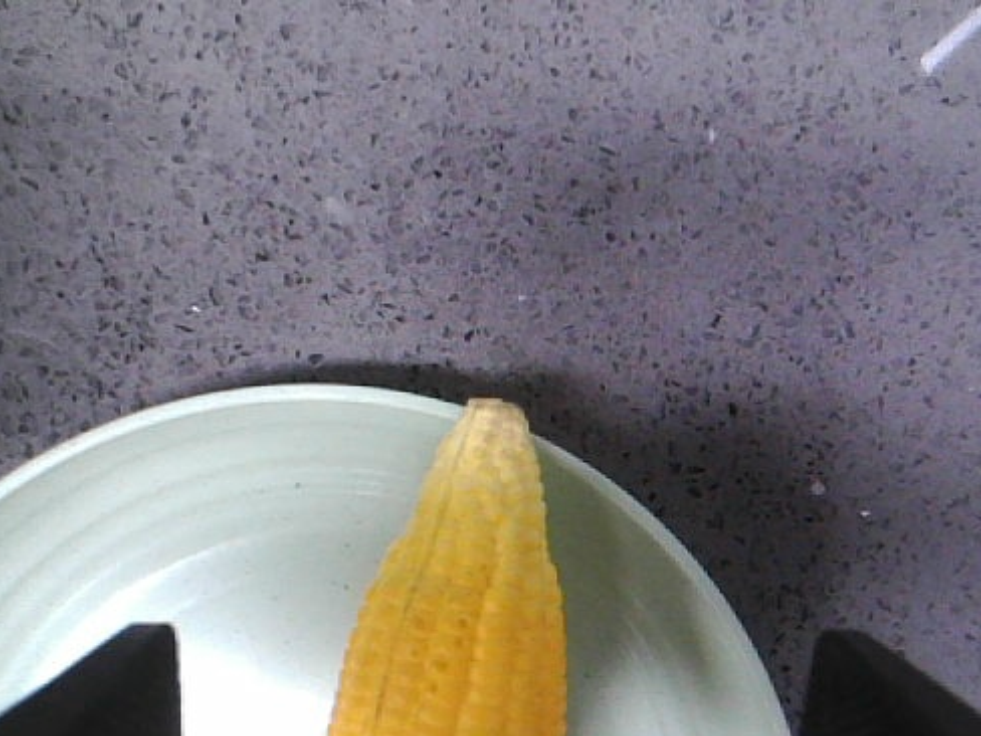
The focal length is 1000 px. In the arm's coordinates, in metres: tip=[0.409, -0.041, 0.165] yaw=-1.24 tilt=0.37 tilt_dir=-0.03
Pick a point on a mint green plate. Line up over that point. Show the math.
Mint green plate: pixel (232, 517)
Going straight down, the gripper lands at: (467, 635)
Gap right in the image ≈ -0.042 m
Gap up in the image ≈ 0.014 m
Image right, in the arm's axes = (cos(yaw), sin(yaw)) = (cos(-1.24), sin(-1.24)) = (0.325, -0.946)
Image up, in the arm's axes = (-sin(yaw), cos(yaw)) = (0.946, 0.325)
Move = gap right × image right + gap up × image up = -0.042 × (0.325, -0.946) + 0.014 × (0.946, 0.325) = (0.000, 0.044) m
Goal = tip + move = (0.409, -0.041) + (0.000, 0.044) = (0.409, 0.003) m
Length of the move = √(0.000² + 0.044²) = 0.044 m
Lined up before moving (within 0.02 m)? 0.044 ≥ 0.02, so no
